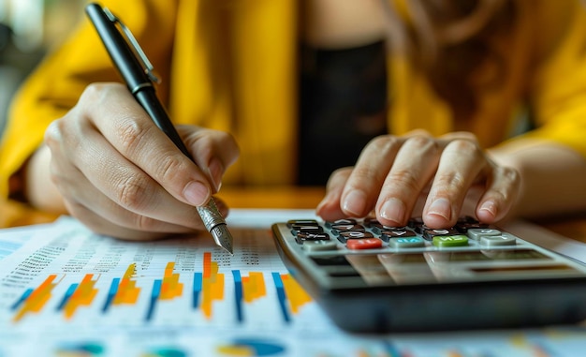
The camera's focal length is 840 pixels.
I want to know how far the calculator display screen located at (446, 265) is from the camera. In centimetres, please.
27.8
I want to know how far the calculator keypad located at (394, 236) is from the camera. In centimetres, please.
31.3
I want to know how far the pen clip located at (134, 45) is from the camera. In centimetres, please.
37.4
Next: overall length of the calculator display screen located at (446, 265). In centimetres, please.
8.8
